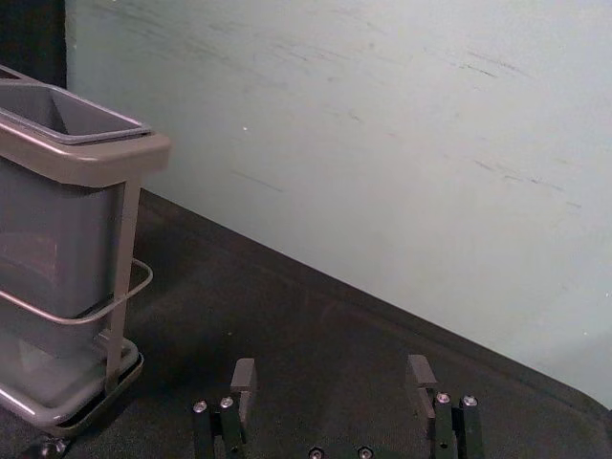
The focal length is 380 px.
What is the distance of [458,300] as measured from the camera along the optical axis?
0.70 meters

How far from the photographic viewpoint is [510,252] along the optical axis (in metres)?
0.64

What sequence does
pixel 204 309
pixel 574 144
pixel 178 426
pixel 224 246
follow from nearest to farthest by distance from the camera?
pixel 178 426, pixel 204 309, pixel 224 246, pixel 574 144

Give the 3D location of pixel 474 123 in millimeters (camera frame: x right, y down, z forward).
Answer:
(268, -169, 593)

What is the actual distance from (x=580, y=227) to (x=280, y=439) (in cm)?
59.0

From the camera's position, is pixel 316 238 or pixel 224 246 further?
pixel 316 238

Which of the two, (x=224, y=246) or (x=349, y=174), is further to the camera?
(x=349, y=174)

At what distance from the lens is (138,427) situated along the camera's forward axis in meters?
0.23

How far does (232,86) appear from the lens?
2.274 feet

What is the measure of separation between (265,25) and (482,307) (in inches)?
24.95

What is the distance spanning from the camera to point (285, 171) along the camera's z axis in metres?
0.72

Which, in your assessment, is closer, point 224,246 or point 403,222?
point 224,246

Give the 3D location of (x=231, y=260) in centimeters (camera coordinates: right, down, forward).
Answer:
(-7.7, 3.2, 39.6)

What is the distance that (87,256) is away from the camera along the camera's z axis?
16.8 cm

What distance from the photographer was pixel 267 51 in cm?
65.3

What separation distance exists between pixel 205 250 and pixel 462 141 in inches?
17.64

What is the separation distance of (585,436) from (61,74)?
1002mm

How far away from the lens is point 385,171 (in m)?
0.66

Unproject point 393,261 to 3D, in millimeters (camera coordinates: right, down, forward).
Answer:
(168, 59, 717)

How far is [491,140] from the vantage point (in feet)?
1.95

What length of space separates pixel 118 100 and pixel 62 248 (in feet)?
2.42

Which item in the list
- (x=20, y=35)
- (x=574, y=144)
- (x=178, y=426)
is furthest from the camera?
(x=20, y=35)

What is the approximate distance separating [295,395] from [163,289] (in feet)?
0.48
